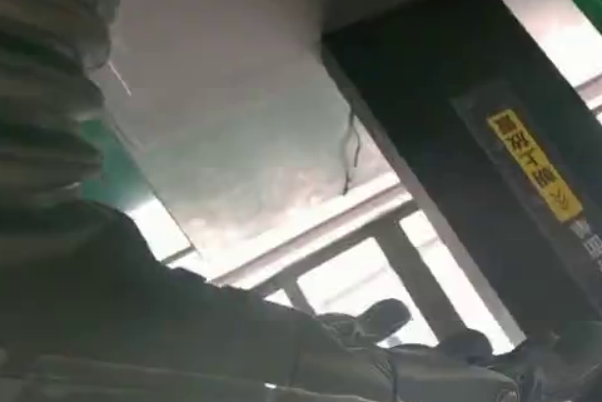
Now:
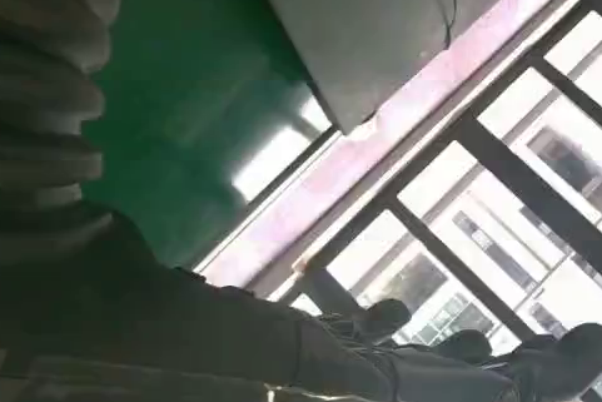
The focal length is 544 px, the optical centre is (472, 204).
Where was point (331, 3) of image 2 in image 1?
[202, 153]
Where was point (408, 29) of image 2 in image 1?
[299, 178]
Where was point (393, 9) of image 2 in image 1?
[282, 162]
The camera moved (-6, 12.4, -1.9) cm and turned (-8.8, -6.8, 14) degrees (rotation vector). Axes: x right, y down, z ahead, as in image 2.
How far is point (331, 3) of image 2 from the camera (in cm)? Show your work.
In image 1: (202, 153)
Lens distortion: small
Without the rotation = (202, 153) rotated by (8.8, 6.8, -14) degrees = (260, 130)
Parallax in y = 130 − 3 = 127 px
Pixels from centre = 130 − 204 = -74 px
Depth = (focal length × move down − pixels from centre × move ahead) ÷ parallax = (544 × 12.4 − (-74) × (-1.9)) ÷ 127 = (6745.6 − 140.6) ÷ 127 = 6605 ÷ 127 = 52.0 cm
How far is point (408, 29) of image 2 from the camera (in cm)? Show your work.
In image 1: (299, 178)
Lens distortion: small
Without the rotation = (299, 178) rotated by (8.8, 6.8, -14) degrees = (354, 130)
Parallax in y = 130 − 29 = 101 px
Pixels from centre = 130 − 204 = -74 px
Depth = (focal length × move down − pixels from centre × move ahead) ÷ parallax = (544 × 12.4 − (-74) × (-1.9)) ÷ 101 = (6745.6 − 140.6) ÷ 101 = 6605 ÷ 101 = 65.4 cm
